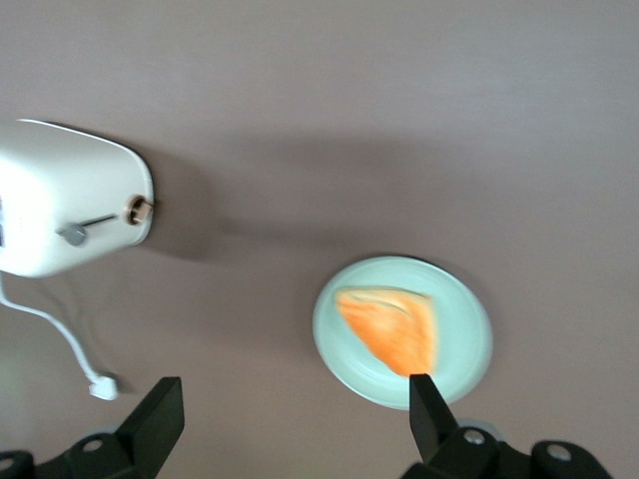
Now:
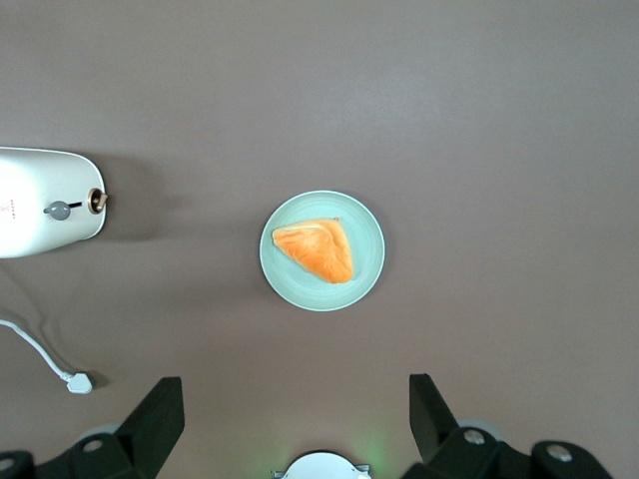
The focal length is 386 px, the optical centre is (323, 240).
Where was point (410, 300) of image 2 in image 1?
[503, 421]
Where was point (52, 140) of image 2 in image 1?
[106, 124]
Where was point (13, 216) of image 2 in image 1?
[22, 233]
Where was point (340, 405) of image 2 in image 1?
out of view
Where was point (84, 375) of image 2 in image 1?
[110, 380]
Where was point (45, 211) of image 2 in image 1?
[58, 232]
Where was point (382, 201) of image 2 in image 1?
[500, 288]
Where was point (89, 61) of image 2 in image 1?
[155, 33]
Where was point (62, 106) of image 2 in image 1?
[120, 85]
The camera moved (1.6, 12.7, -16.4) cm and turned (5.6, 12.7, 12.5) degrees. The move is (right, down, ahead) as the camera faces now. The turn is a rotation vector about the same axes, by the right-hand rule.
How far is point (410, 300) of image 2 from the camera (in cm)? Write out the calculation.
Same point in image 1: (503, 421)
Lens distortion: small
With the camera's turn undone = (503, 421) rotated by (-5.6, -12.7, -12.5) degrees = (450, 418)
Disparity in y = 418 − 300 = 118 px
Pixels from centre = 418 − 240 = 178 px
Depth = (focal length × move down − pixels from centre × move ahead) ÷ disparity = (386 × 12.7 − 178 × (-16.4)) ÷ 118 = (4902.2 − (-2919.2)) ÷ 118 = 7821.4 ÷ 118 = 66.3 cm
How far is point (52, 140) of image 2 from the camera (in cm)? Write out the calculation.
Same point in image 1: (106, 124)
Lens distortion: small
With the camera's turn undone = (106, 124) rotated by (-5.6, -12.7, -12.5) degrees = (-39, 214)
Disparity in x = -39 − 52 = -91 px
Pixels from centre = -39 − 323 = -362 px
Depth = (focal length × move right − pixels from centre × move ahead) ÷ disparity = (386 × 1.6 − (-362) × (-16.4)) ÷ (-91) = (617.6 − 5936.8) ÷ (-91) = -5319.2 ÷ (-91) = 58.5 cm
